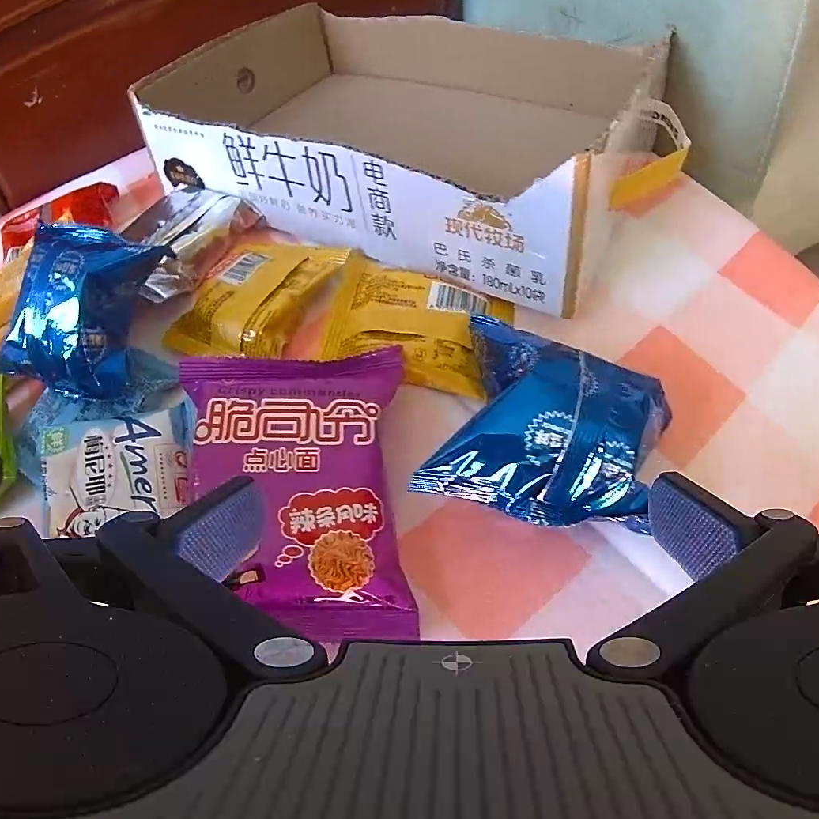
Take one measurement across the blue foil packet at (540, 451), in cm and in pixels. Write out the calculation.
Physical size: about 6.2 cm
Opposite edges: (522, 521), (569, 347)
Size in pixels = sqrt((569 - 522)^2 + (521 - 347)^2) = 180 px
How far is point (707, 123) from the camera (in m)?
0.327
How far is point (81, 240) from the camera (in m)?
0.223
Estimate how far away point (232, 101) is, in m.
0.373
